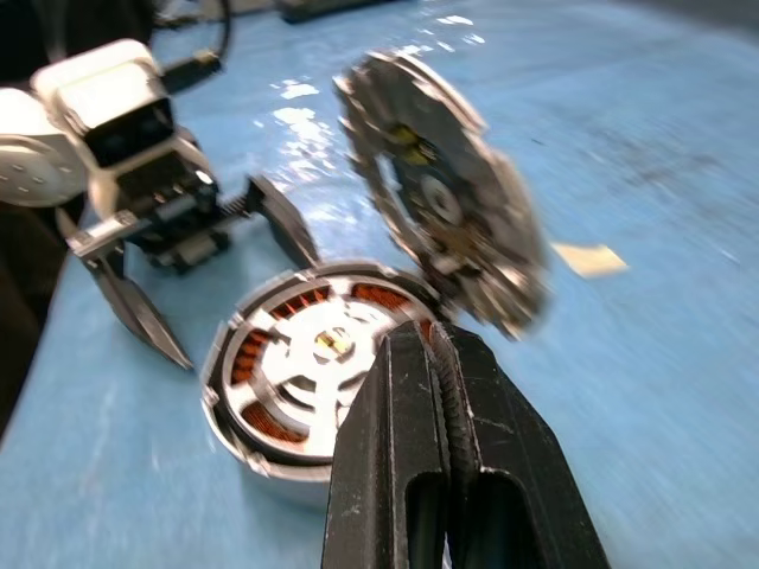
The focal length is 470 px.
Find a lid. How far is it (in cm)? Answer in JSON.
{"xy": [444, 213], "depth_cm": 15.1}
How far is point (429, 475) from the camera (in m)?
0.06
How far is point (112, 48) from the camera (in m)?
0.20
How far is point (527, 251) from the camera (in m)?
0.12
